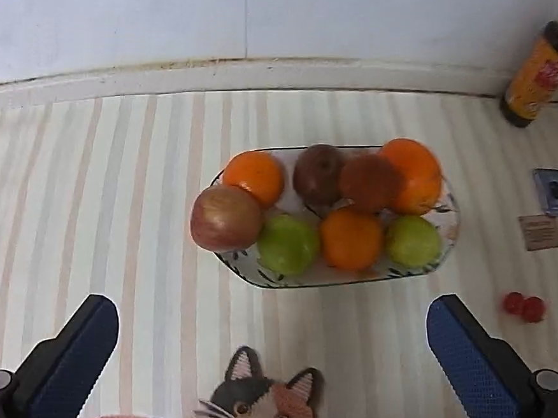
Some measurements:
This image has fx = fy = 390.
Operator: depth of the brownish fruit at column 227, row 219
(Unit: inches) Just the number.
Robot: 13
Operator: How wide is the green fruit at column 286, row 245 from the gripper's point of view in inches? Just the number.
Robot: 2
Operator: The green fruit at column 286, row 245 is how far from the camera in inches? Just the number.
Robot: 14
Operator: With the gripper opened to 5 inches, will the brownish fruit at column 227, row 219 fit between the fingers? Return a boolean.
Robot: True
